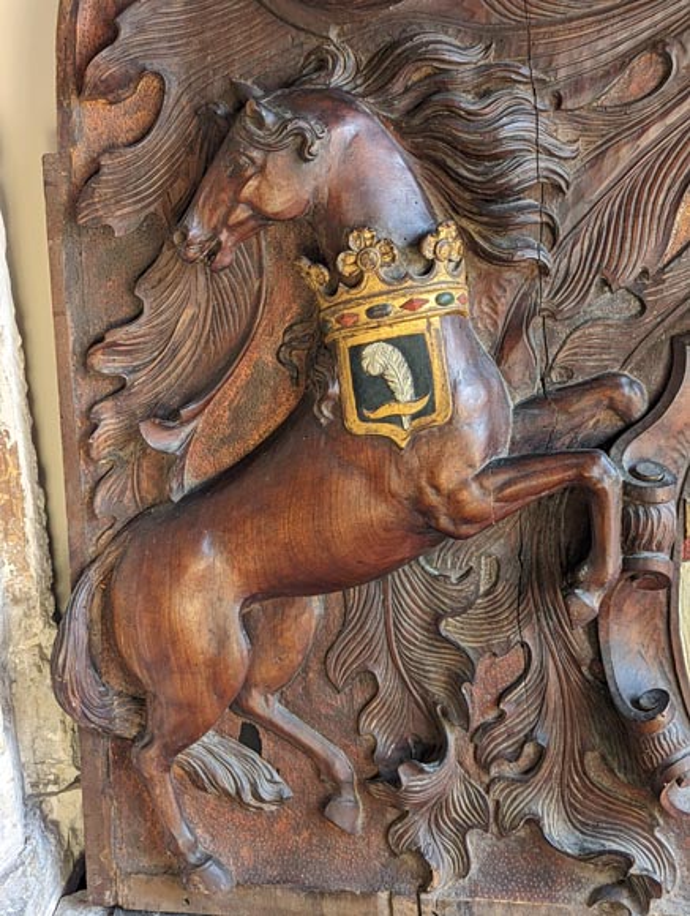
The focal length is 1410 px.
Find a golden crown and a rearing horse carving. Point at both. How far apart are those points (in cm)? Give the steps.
Golden crown: at (389, 283), depth ~ 139.4 cm
Rearing horse carving: at (319, 450), depth ~ 144.9 cm
Difference across the image ~ 17.9 cm
Depth difference = 144.9 - 139.4 = 5.5 cm
Distance = sqrt(difference across the image**2 + depth difference**2) = sqrt(17.9**2 + 5.5**2) = 18.7 cm
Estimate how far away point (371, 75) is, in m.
1.454
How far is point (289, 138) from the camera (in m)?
1.390
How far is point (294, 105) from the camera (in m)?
1.418
